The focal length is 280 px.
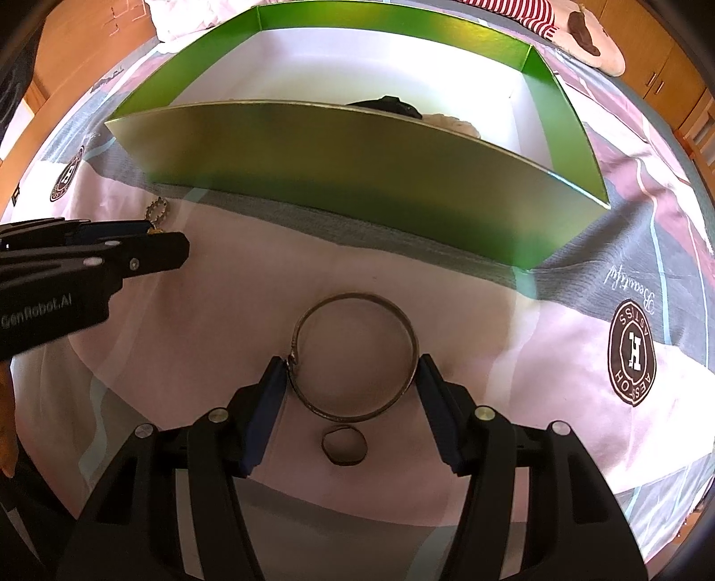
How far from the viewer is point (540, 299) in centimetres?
12.6

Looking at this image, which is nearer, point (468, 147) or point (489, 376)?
point (468, 147)

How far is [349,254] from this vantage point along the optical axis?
0.460 feet

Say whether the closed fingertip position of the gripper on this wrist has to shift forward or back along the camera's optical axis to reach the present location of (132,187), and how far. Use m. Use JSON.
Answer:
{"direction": "forward", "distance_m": 0.032}

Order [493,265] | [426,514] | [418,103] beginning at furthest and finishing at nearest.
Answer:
[418,103] > [493,265] > [426,514]

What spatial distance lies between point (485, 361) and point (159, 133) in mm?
212

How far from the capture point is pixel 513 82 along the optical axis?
17.4cm

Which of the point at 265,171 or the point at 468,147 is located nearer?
the point at 468,147

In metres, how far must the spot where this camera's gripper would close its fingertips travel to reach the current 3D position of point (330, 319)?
0.026

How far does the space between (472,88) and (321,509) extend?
0.345 meters

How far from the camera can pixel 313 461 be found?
110 mm

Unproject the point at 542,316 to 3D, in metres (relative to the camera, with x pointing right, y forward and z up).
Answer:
(0.102, 0.123, -0.013)

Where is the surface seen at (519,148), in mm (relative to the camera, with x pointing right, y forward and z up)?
(134, 169, 115)

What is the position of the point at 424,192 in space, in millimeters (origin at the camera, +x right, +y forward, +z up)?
(31, 111, 43)

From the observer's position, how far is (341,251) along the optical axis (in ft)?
0.463

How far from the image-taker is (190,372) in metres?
0.122

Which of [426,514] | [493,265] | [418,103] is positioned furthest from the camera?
[418,103]

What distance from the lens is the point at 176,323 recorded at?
13.0 centimetres

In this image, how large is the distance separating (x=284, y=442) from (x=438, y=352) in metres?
0.084

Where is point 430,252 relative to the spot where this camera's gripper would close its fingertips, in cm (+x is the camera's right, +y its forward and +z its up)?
(4.0, 1.2, 5.7)

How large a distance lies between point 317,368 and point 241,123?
11.6 centimetres

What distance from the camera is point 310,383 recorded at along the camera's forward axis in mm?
122

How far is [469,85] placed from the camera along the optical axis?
196 millimetres

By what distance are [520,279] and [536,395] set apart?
66 millimetres

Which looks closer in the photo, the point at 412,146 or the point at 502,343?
the point at 412,146

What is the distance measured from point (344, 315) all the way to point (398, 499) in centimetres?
9.7

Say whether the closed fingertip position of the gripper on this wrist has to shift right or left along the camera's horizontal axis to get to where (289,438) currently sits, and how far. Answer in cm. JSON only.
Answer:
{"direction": "left", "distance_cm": 3.1}
